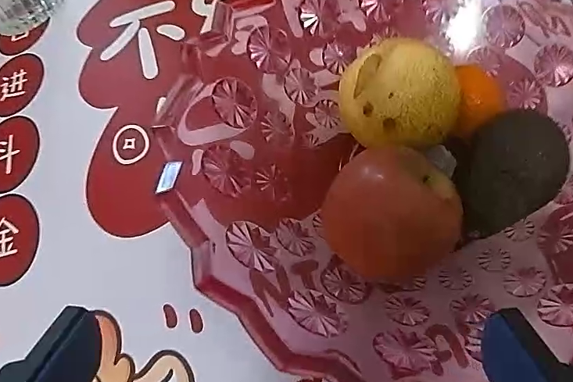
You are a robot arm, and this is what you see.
Query: If this photo were rotated a quarter turn anticlockwise, which part would the red apple end up in, top or bottom?
Result: top
Query: Would the NumPy slice img[:, :img.shape[1] // 2] include the red apple?
Result: no
